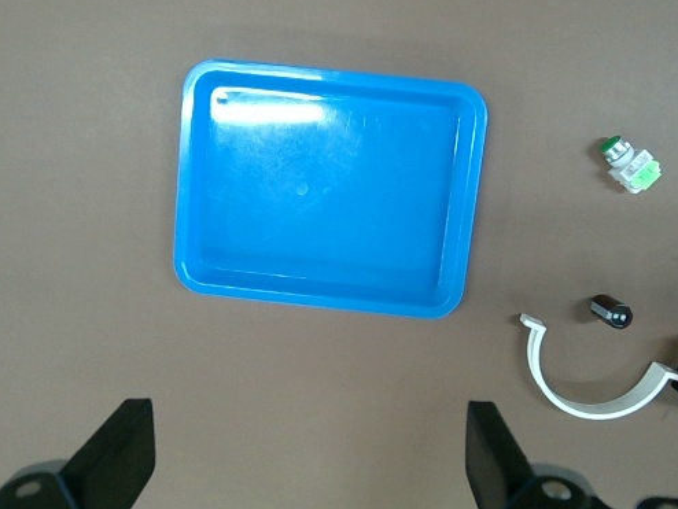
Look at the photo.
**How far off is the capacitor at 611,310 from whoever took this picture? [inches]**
about 23.1 inches

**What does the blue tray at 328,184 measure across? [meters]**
about 0.330 meters

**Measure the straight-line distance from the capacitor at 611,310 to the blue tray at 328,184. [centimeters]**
about 34.6 centimeters

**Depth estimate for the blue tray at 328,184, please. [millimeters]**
about 615 millimeters

